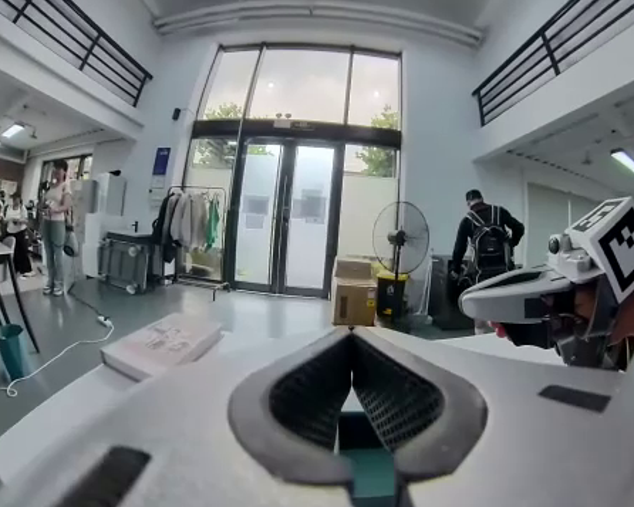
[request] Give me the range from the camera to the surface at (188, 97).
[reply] 9.7ft
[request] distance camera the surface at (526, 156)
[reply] 8.3ft
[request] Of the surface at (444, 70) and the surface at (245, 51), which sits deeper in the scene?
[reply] The surface at (245, 51)
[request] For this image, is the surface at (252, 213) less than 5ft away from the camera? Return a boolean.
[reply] False
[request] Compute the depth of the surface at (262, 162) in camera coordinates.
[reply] 10.8ft
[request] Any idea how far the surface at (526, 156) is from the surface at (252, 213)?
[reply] 16.4ft
